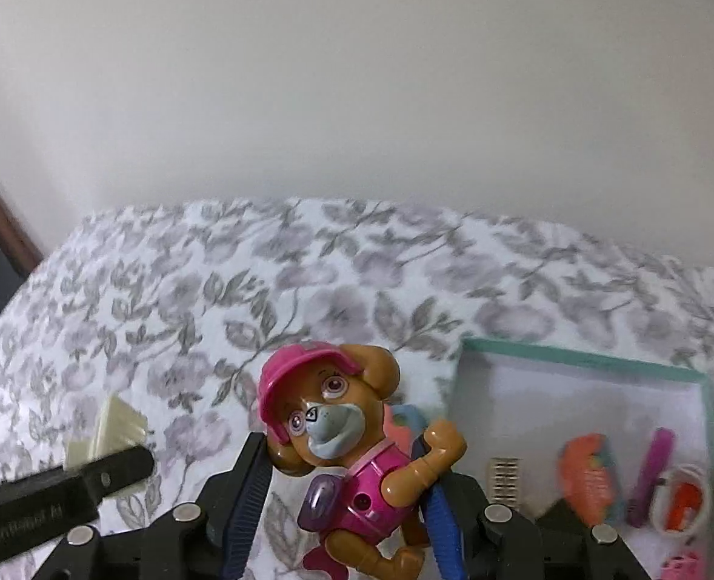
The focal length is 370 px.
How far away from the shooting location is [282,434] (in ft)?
0.318

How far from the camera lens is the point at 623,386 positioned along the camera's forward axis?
0.240 m

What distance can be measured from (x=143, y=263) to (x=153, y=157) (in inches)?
8.82

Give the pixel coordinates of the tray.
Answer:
[710, 420]

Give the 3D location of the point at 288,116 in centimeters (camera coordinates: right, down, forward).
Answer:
(-8.3, -22.5, 43.7)

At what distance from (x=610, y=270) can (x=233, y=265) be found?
0.422m

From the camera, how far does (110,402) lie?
0.164m

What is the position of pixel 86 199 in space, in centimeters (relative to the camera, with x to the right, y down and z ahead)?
(-64.9, -25.1, 72.2)

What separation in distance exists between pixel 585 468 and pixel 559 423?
49 millimetres

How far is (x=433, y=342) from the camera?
305mm

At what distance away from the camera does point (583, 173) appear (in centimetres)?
34.4

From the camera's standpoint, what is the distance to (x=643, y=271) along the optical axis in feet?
1.056

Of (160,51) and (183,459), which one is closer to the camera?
(183,459)

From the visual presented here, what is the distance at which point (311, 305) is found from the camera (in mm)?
352

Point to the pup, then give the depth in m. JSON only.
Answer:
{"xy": [331, 437], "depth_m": 0.091}

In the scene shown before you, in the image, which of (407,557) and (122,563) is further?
(407,557)

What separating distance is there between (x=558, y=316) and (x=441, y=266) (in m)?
0.124

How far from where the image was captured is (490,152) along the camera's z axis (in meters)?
0.377

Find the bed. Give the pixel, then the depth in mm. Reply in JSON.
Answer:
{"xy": [186, 305], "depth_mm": 393}

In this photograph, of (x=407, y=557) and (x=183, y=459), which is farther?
(x=183, y=459)
